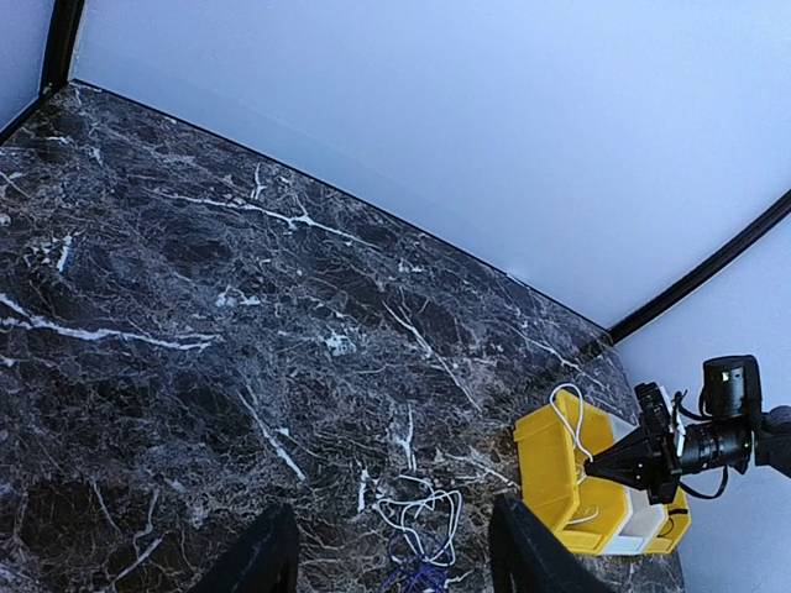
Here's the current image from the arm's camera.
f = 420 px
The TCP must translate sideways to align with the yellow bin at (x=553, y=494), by 17.2 centimeters to the right.
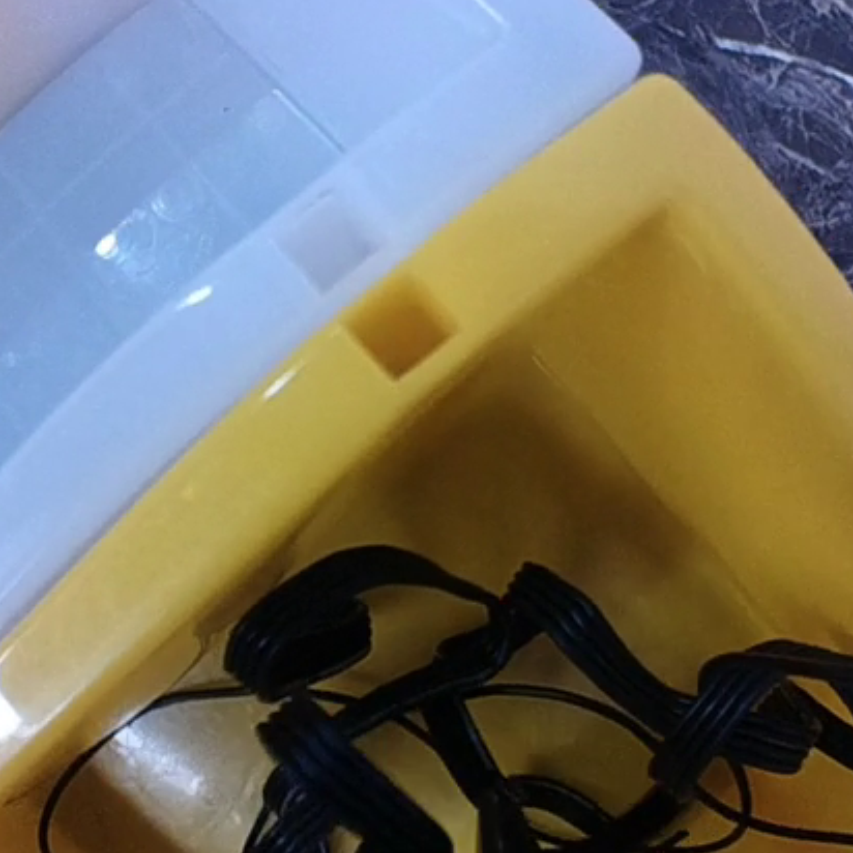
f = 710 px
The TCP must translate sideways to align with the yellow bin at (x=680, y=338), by 2.5 centimeters to the right.
